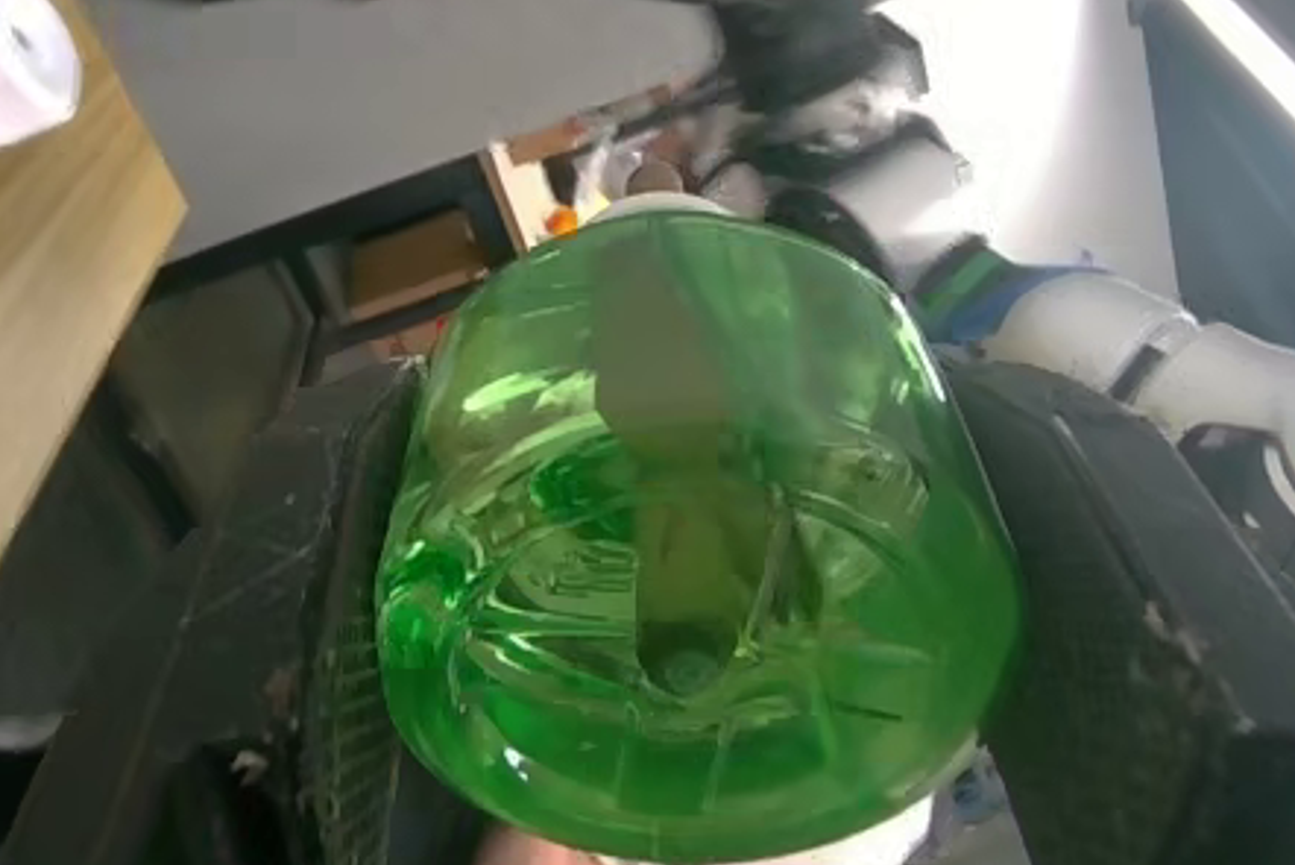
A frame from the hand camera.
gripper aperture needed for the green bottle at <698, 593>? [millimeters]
Around 41 mm

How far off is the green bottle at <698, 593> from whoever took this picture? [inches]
Around 3.0 in

